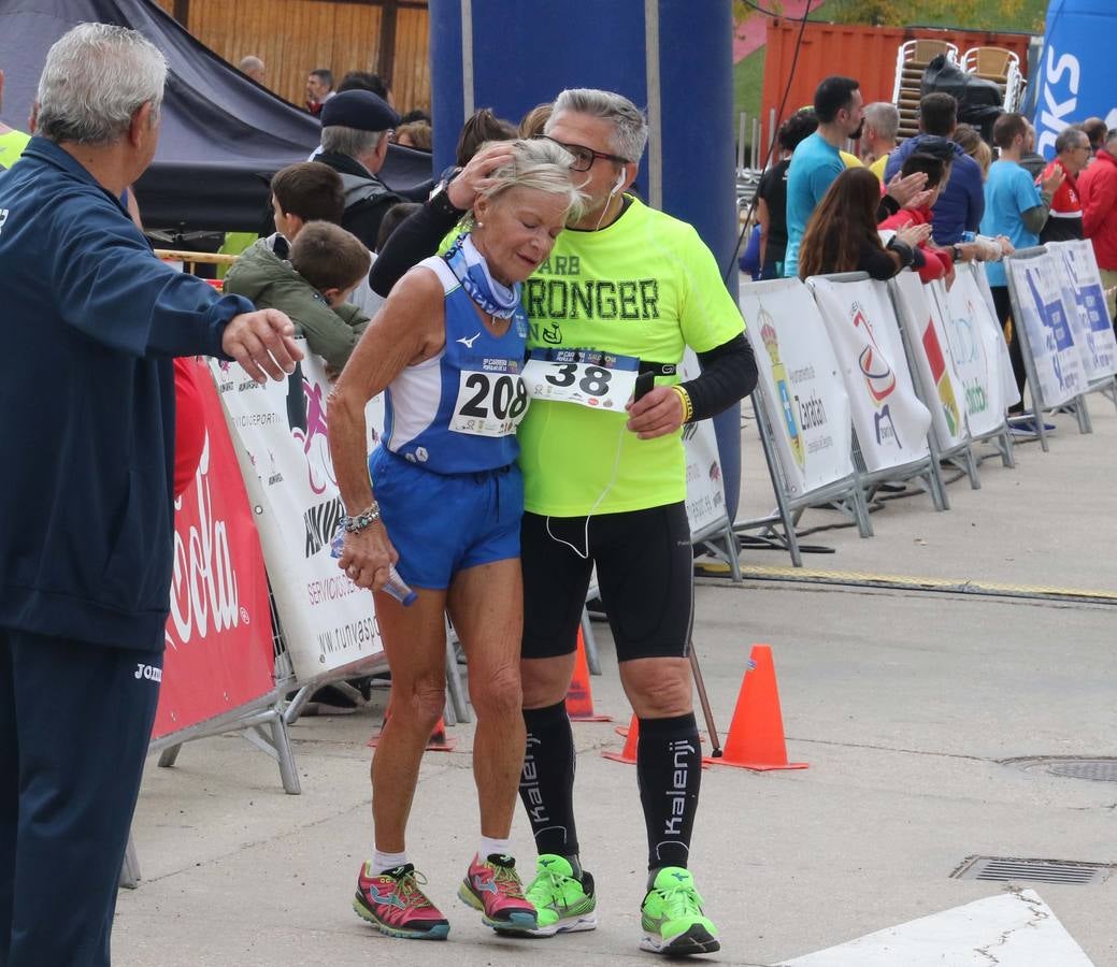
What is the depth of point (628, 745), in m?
11.14
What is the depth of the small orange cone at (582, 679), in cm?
1213.5
